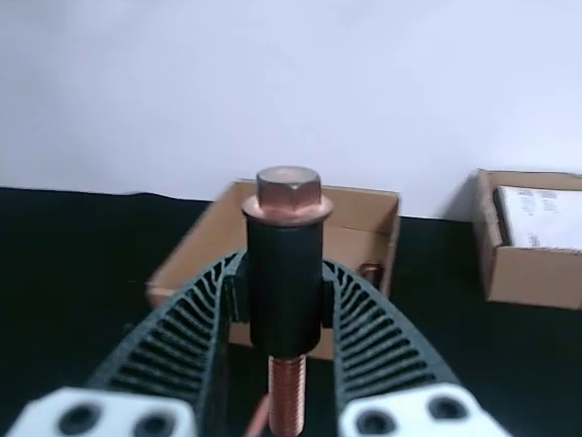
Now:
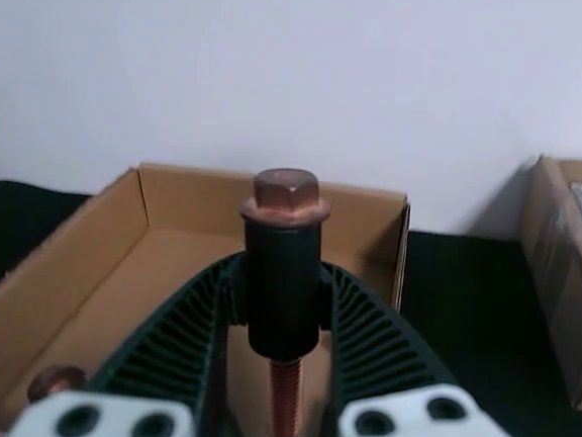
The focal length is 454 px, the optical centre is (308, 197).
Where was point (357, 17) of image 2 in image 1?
[366, 92]
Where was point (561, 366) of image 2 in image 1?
[482, 283]
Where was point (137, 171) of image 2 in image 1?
[239, 184]
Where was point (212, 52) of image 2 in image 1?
[281, 112]
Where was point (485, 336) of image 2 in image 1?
[443, 271]
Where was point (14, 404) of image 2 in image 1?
hidden
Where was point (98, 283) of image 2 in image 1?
[221, 248]
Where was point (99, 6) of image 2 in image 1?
[214, 87]
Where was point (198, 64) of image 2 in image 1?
[272, 119]
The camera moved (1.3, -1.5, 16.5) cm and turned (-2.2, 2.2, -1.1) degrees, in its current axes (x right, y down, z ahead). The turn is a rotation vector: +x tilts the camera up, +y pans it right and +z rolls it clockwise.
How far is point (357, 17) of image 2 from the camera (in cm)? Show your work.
In image 1: (366, 92)
Lens distortion: small
Without the rotation = (366, 92) rotated by (2.2, -2.2, 1.1) degrees = (351, 75)
Shift in y = 75 - 17 = 58 px
Pixels from centre = 75 - 197 = -122 px
Depth = (focal length × move down - pixels from centre × move ahead) / shift = (454 × (-1.5) - (-122) × 16.5) / 58 = (-681 - (-2013)) / 58 = 1332 / 58 = 23.0 cm
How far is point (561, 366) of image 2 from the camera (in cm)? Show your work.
In image 1: (482, 283)
Lens distortion: small
Without the rotation = (482, 283) rotated by (2.2, -2.2, 1.1) degrees = (460, 267)
Shift in x = 460 - 561 = -101 px
Pixels from centre = 460 - 308 = 152 px
Depth = (focal length × move right - pixels from centre × move ahead) / shift = (454 × 1.3 - 152 × 16.5) / (-101) = (590.2 - 2508) / (-101) = -1917.8 / (-101) = 19.0 cm
